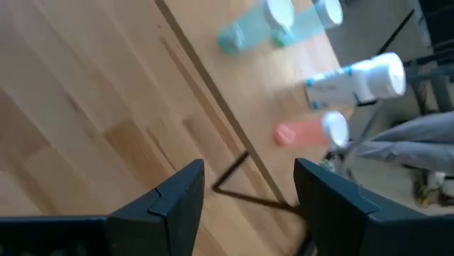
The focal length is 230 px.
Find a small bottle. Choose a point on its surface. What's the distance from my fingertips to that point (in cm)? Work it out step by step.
Where the fingertips would meet: at (254, 167), depth ≈ 10.9 cm
Small bottle: at (367, 81), depth ≈ 20.8 cm
Forward = object depth - fingertip depth = 20.8 - 10.9 = 9.9 cm
Right of the fingertips ≈ 11.3 cm
Down from the fingertips ≈ -6.1 cm
Total distance = √(forward² + right² + down²) = √(9.9² + 11.3² + (-6.1)²) = 16.2 cm
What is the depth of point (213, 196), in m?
0.352
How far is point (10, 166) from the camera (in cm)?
21.8
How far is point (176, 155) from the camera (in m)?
0.321
